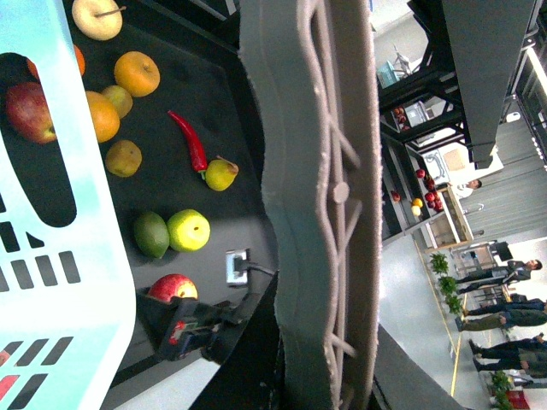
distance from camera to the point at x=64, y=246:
22.5 cm
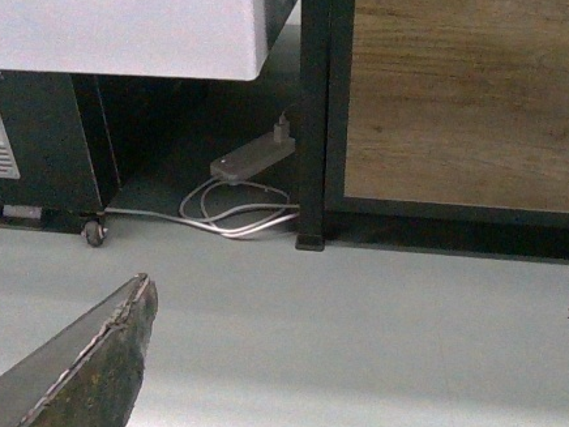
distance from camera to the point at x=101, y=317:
8.5 cm
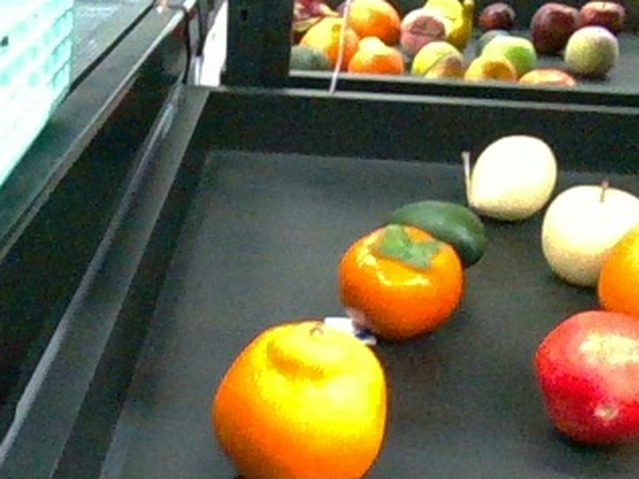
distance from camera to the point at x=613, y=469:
50.1 cm
